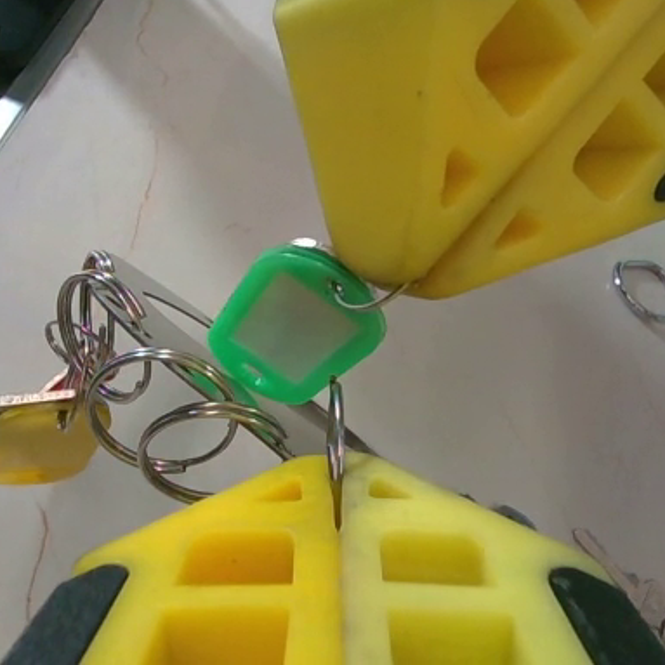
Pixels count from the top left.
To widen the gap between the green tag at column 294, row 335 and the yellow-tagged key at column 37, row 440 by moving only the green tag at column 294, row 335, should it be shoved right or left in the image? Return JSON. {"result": "right"}
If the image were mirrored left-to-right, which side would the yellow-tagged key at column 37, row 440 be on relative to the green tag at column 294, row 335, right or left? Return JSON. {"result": "right"}
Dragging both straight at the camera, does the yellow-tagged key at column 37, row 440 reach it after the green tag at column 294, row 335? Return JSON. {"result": "yes"}
